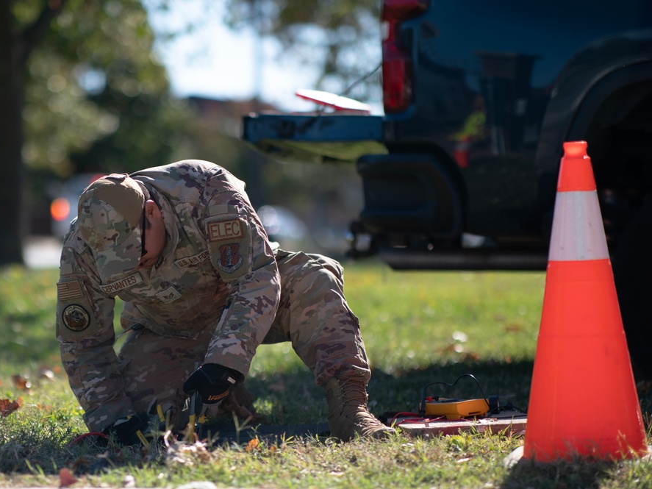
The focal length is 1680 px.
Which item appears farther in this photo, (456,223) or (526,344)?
(526,344)

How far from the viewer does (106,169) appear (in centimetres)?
7025

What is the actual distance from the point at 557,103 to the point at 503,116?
312 mm

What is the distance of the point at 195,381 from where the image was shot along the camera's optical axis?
553 centimetres

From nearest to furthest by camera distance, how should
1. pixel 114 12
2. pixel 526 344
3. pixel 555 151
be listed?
pixel 555 151, pixel 526 344, pixel 114 12

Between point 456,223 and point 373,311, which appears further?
point 373,311

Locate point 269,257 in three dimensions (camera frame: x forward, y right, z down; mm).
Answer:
(6213, -210, 46)

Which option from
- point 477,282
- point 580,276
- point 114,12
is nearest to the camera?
point 580,276

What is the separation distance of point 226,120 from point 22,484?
224 feet

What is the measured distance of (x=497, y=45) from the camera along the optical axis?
7.45 meters

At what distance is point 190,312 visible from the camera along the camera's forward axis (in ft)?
22.8

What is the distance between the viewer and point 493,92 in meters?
7.51

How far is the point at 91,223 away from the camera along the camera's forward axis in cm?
582

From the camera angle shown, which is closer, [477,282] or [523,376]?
[523,376]

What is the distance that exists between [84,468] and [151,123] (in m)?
66.0

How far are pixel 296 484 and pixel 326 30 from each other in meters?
35.6

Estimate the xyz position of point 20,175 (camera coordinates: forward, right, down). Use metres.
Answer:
(22.83, -4.17, -0.94)

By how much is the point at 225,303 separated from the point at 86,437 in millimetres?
1025

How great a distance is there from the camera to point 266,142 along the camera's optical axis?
861 centimetres

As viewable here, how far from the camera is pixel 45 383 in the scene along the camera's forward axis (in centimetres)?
899

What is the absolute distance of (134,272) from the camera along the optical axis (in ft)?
20.3

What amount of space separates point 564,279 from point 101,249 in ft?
5.51

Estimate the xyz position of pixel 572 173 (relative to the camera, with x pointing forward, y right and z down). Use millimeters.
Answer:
(5326, 784, -224)
